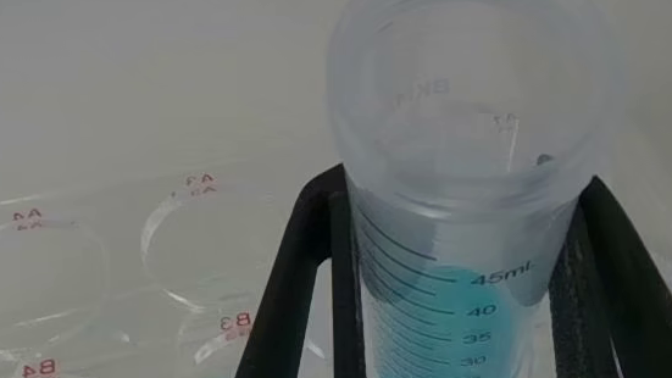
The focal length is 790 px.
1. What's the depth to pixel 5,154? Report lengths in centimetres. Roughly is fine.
approximately 28 cm
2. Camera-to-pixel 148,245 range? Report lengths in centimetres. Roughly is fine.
approximately 26 cm
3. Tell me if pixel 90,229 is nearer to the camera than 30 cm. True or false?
true
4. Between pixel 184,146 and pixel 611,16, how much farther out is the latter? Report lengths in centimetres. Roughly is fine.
approximately 5 cm
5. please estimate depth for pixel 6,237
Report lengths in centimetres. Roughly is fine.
approximately 26 cm
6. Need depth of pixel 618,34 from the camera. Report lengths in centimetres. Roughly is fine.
approximately 32 cm
